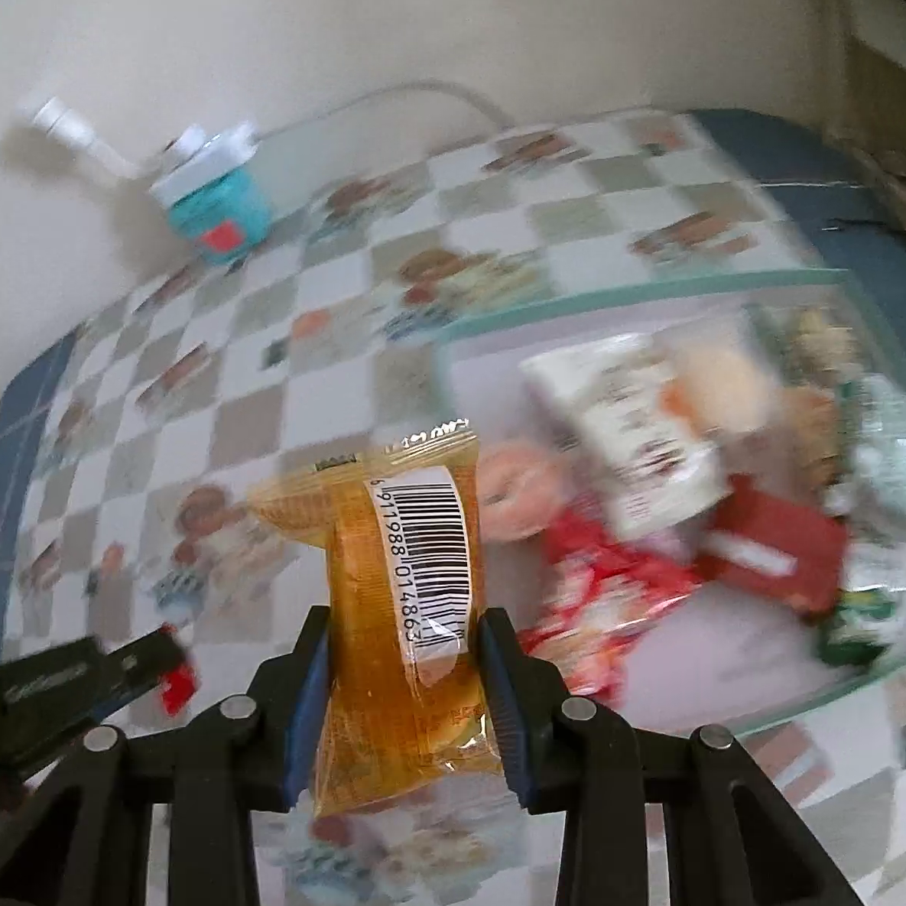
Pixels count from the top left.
<question>open gripper how much for the barcode label at pixel column 421, row 521?
A) 2.1 centimeters
B) 5.3 centimeters
C) 8.5 centimeters
D) 3.3 centimeters</question>
<answer>A</answer>
<question>What is the longest dimension of the barcode label at pixel column 421, row 521?
A) 10.5 centimeters
B) 5.0 centimeters</question>
<answer>B</answer>
<question>I'd like the distance from the camera to the barcode label at pixel column 421, row 521.
A) 23.5 centimeters
B) 3.1 centimeters
C) 6.1 centimeters
D) 12.0 centimeters</question>
<answer>D</answer>
